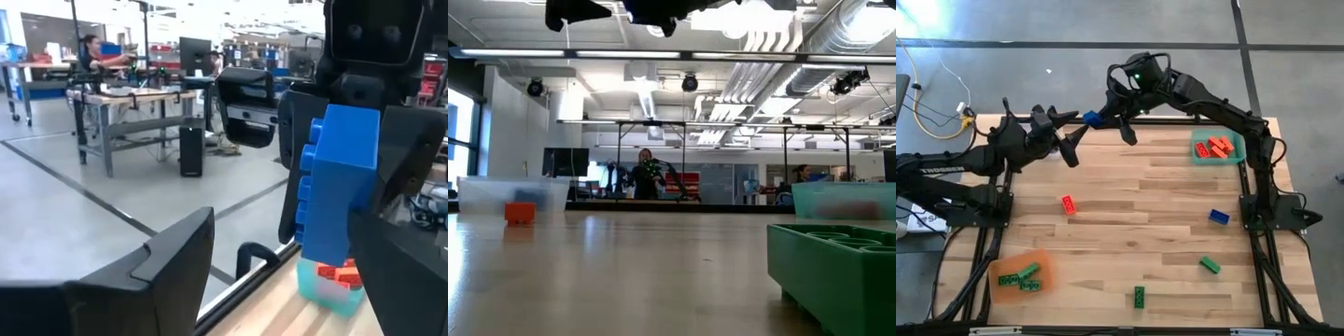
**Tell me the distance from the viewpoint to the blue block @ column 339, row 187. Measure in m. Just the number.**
0.101

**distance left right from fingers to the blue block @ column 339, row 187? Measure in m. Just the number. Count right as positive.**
0.016

